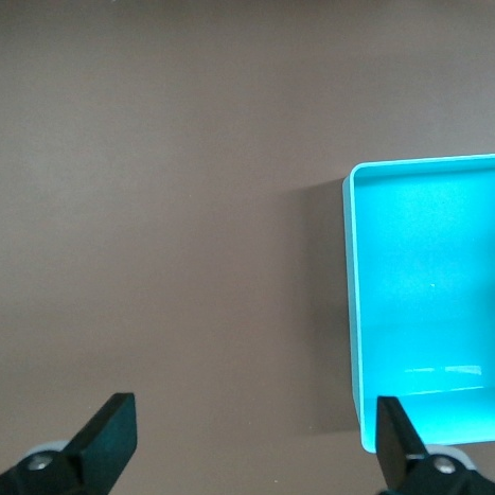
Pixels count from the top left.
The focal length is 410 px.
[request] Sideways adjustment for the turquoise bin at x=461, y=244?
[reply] From here, 24.0 centimeters to the right.
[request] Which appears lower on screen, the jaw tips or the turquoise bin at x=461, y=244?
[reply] The jaw tips are lower in the photo.
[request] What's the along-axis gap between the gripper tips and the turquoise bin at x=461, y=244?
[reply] About 36.8 centimeters.
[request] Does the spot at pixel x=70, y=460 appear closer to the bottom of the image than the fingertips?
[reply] Yes.
